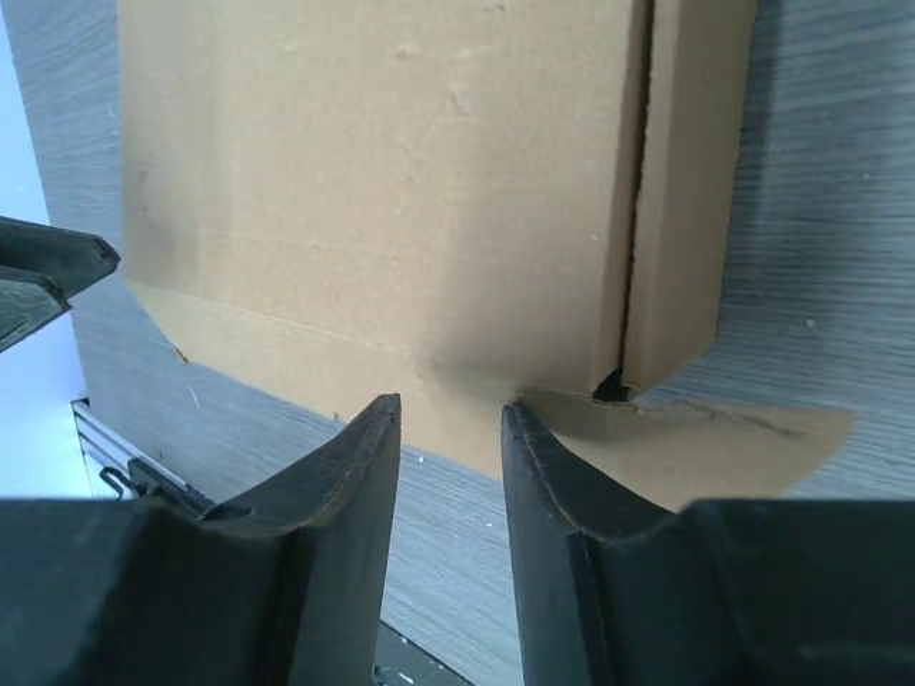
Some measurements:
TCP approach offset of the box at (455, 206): 4 cm
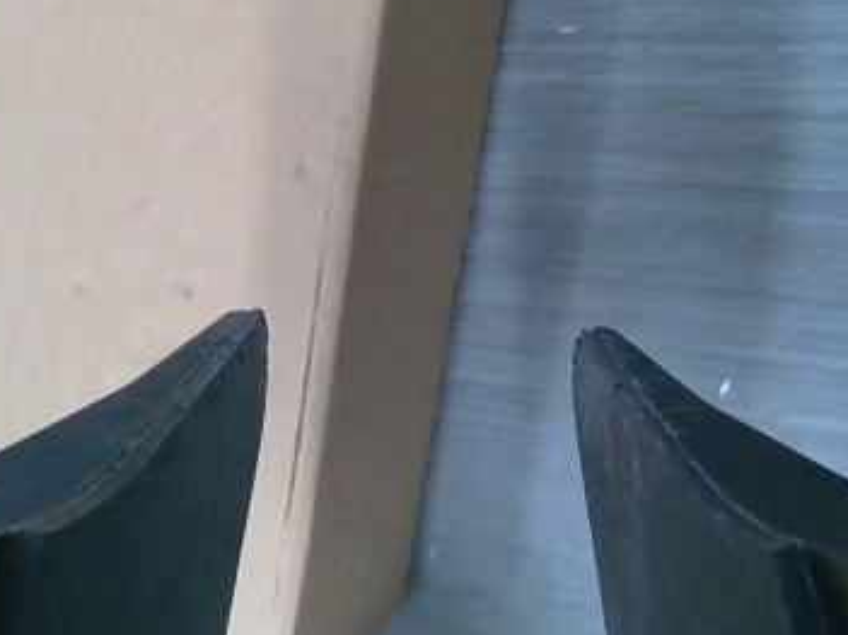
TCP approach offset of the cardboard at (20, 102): 8 cm
